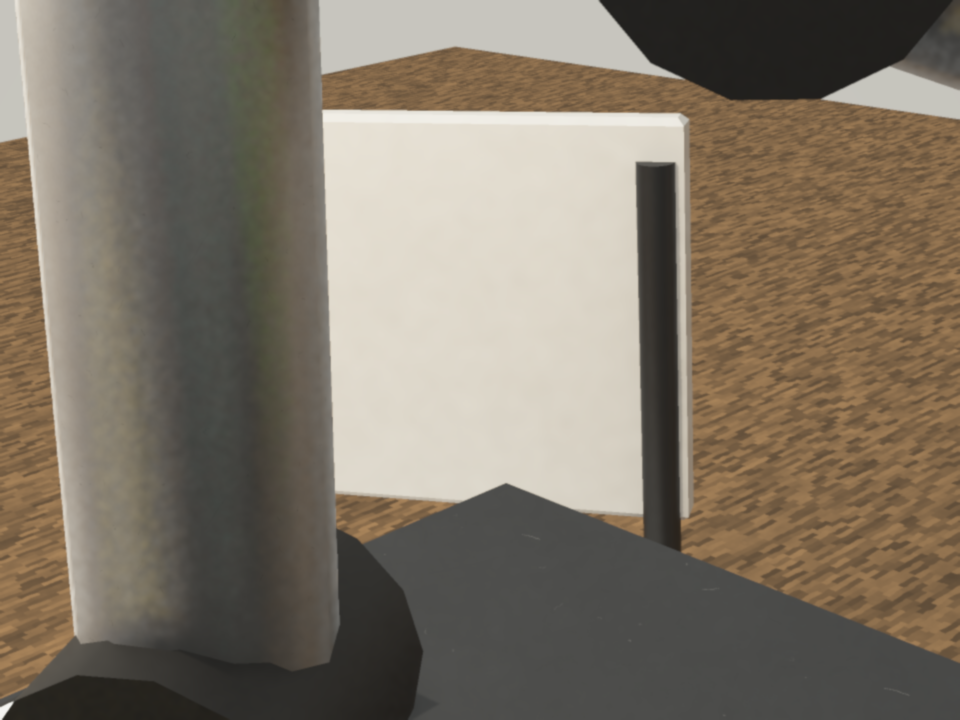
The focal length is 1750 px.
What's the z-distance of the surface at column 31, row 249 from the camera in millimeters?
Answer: 4098 millimeters
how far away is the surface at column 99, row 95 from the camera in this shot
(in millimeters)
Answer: 372 millimeters
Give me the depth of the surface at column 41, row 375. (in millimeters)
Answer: 3282 millimeters
